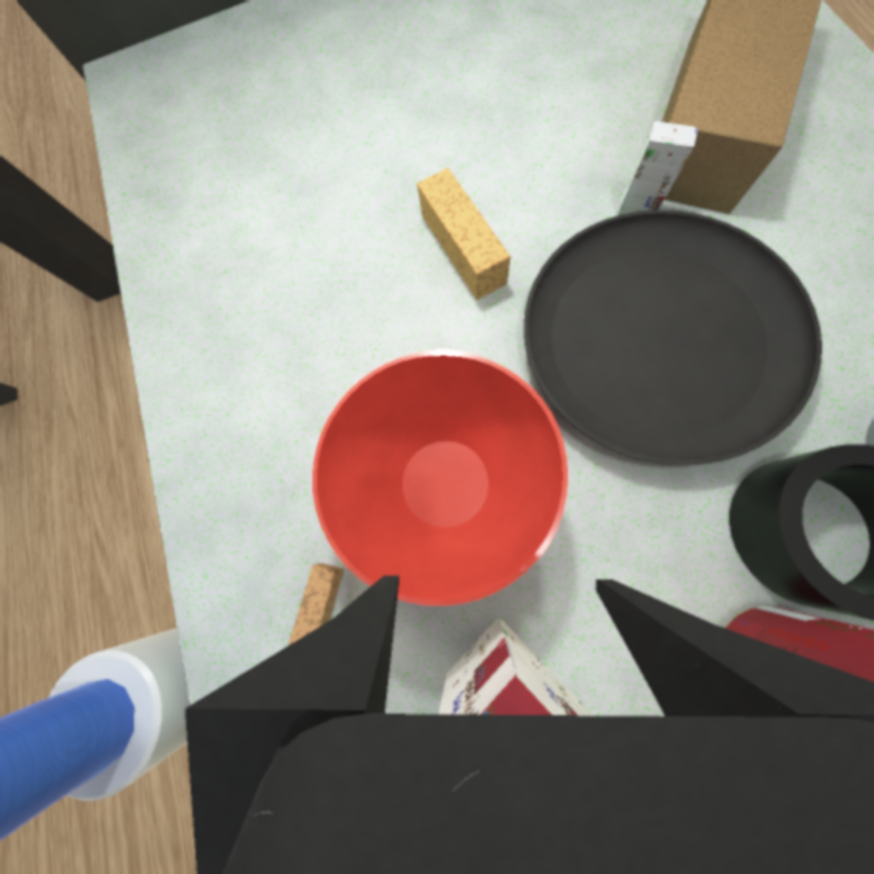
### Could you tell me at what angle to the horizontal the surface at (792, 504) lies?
Roughly 0 deg

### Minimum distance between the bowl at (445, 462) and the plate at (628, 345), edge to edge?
Roughly 3.5 centimeters

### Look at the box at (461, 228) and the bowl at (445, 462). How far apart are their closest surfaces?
Roughly 9.0 centimeters

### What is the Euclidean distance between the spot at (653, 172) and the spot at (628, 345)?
Roughly 13.3 centimeters

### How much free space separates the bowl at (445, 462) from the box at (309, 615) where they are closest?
Roughly 3.9 centimeters

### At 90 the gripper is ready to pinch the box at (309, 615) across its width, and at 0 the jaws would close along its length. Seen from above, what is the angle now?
Roughly 77 deg

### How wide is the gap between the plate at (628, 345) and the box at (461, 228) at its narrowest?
Roughly 2.3 centimeters

